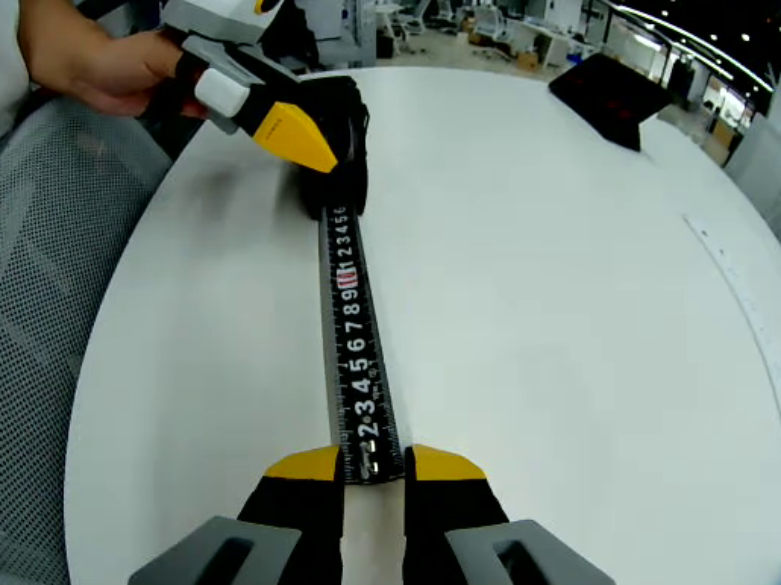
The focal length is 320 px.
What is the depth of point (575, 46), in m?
2.819
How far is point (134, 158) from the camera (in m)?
0.253
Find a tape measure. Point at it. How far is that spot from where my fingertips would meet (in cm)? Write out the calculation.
Where the fingertips would meet: at (386, 432), depth ≈ 12.5 cm
Tape measure: at (360, 394), depth ≈ 12.4 cm
Forward = object depth − fingertip depth = 12.4 − 12.5 = -0.1 cm
Right of the fingertips ≈ -1.1 cm
Down from the fingertips ≈ -1.8 cm
Straight-line distance = √(forward² + right² + down²) = √((-0.1)² + (-1.1)² + (-1.8)²) = 2.1 cm
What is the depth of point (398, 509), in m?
0.110
